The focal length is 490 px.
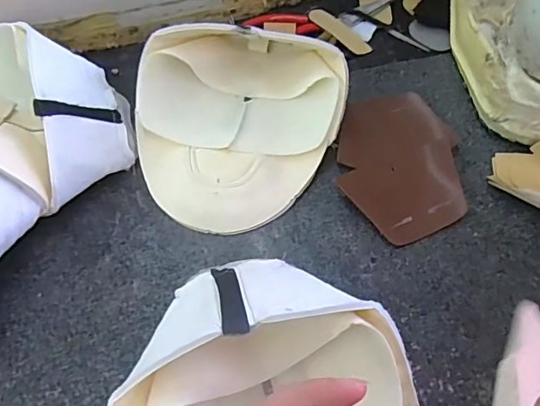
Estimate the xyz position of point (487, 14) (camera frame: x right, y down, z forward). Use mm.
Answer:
(197, -171, 425)

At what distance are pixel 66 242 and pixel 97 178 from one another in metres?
0.056

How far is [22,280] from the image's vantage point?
0.392 metres

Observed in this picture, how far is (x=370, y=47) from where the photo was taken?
1.675ft

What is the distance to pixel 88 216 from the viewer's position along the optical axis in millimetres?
415

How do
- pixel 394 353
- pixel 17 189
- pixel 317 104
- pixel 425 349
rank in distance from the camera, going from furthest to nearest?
pixel 317 104 > pixel 17 189 > pixel 425 349 > pixel 394 353

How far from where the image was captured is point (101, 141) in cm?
40.8

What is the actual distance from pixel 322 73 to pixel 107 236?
0.734 feet

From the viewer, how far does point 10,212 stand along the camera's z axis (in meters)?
0.369

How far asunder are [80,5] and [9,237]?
25.3 centimetres

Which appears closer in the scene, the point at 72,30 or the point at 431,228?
the point at 431,228

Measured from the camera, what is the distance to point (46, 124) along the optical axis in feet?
1.254

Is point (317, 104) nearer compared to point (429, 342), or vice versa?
point (429, 342)

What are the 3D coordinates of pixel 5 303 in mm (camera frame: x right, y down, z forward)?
(-194, 74, 384)

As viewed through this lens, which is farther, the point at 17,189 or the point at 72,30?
the point at 72,30

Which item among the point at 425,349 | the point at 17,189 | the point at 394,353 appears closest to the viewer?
the point at 394,353

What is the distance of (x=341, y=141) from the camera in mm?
420

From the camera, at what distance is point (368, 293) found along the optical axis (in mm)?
362

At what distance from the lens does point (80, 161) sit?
0.398 meters

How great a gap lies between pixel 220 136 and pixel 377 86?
0.522 ft

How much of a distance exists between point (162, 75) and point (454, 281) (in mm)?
305

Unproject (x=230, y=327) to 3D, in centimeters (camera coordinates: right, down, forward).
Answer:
(-2.1, 6.6, 26.7)

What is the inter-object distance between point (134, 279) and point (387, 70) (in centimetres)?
30.2
